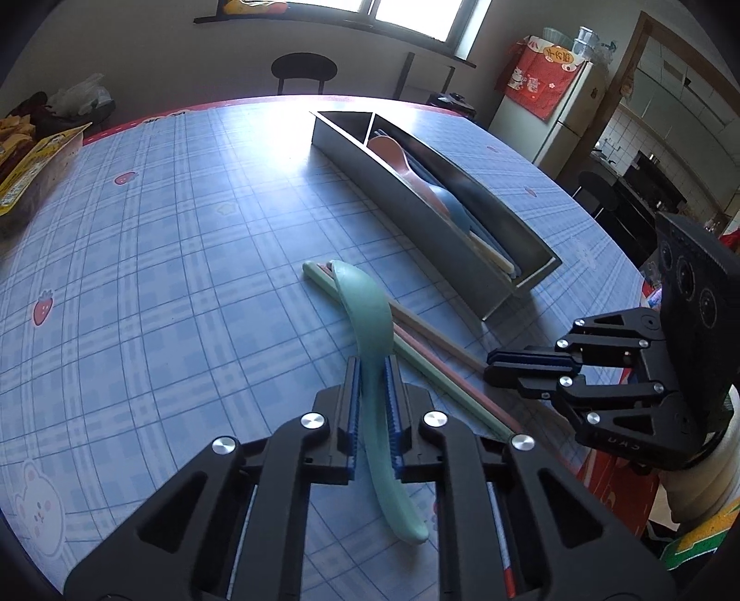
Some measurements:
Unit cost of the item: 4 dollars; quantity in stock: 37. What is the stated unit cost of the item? The stated unit cost of the item is 4 dollars.
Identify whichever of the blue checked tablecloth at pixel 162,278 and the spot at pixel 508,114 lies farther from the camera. The spot at pixel 508,114
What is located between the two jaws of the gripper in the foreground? A light green spoon is held between the two jaws of the gripper.
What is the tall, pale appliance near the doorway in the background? It appears to be a refrigerator.
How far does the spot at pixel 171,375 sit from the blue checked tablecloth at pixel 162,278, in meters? 0.067 meters
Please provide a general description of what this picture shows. The picture shows a robotic gripper holding a spoon above a table with a checked covering, with more utensils and a grey divided tray nearby and a second gripper at the right.
